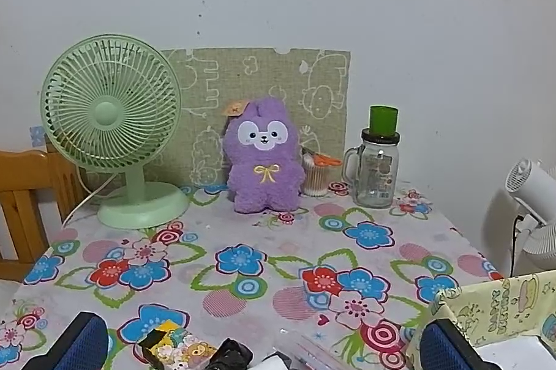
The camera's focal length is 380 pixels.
(1) Swinging the camera to the left, is the green fan lost from view earlier or later than the middle of the current shot?
Solution: Later.
(2) Measured horizontally, which is nearer the right border of the photo: the purple plush or the green fan?
Solution: The purple plush.
(3) Scanning upward from the bottom edge of the image, which of the green fan or the purple plush do you hit last?
Solution: The green fan.
